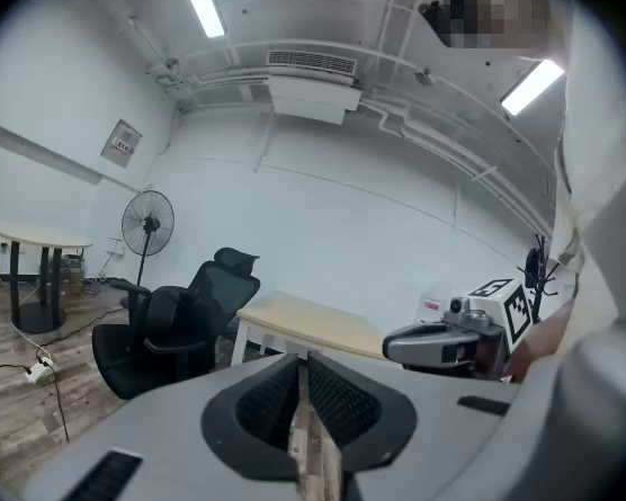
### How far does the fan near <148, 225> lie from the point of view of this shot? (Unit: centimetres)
148.4 cm from the camera.

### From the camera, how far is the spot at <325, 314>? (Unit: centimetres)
The depth is 129.9 cm.

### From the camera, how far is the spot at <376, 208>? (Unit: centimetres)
Somewhere near 186.9 cm.

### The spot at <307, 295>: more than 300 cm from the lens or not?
nope

